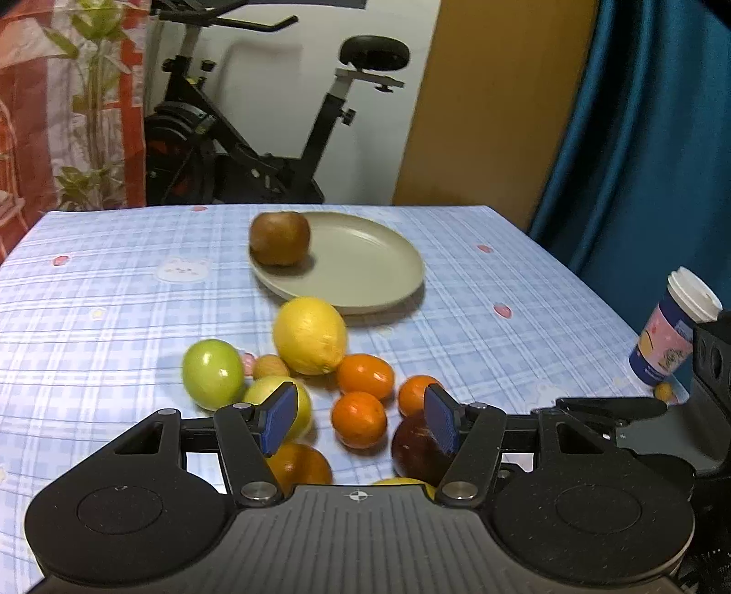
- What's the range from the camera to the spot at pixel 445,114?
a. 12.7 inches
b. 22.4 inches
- b
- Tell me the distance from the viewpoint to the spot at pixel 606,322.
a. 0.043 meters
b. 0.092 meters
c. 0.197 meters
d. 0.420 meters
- d
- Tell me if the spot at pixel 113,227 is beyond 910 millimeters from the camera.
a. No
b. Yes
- a
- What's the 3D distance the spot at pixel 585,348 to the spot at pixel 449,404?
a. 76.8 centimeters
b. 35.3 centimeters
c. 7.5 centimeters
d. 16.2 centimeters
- b
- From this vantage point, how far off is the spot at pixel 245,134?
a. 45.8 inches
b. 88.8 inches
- a
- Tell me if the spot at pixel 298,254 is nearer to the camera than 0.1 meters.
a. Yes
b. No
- b
